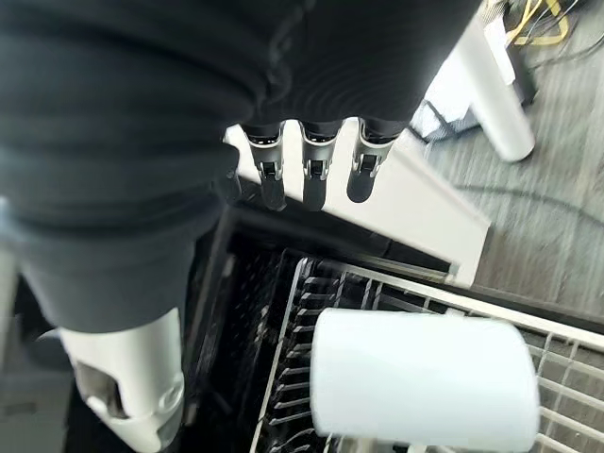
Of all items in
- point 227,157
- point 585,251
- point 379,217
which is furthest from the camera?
point 585,251

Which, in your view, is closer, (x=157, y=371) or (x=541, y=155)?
(x=157, y=371)

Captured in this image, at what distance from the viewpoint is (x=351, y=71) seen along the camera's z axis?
64mm

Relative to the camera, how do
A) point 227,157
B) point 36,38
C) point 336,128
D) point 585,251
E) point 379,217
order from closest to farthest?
point 36,38, point 227,157, point 336,128, point 379,217, point 585,251

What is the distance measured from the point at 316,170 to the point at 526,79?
2.420ft

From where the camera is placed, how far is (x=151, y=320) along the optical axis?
2.49 inches

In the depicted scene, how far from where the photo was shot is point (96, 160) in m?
0.043

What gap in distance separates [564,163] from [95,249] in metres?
0.769

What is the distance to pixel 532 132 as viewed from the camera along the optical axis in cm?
60.3

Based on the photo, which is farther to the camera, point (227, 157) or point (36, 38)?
point (227, 157)

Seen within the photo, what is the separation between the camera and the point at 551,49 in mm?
608

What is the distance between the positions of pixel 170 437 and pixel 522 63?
0.879m

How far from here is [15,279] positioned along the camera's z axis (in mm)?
120

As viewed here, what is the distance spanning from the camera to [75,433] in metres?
0.157

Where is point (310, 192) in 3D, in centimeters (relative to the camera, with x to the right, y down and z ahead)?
(1.3, -2.8, 16.8)

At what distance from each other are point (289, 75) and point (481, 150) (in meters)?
0.764

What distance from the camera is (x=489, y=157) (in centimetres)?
65.3

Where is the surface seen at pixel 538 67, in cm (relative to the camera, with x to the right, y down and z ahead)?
(53.6, -37.4, 61.9)

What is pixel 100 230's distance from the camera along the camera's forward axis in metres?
0.049

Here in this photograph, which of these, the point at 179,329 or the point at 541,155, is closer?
the point at 179,329

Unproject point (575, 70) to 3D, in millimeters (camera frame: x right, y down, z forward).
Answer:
(572, -343, 570)

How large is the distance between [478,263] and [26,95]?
736mm

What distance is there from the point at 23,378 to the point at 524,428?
0.766ft
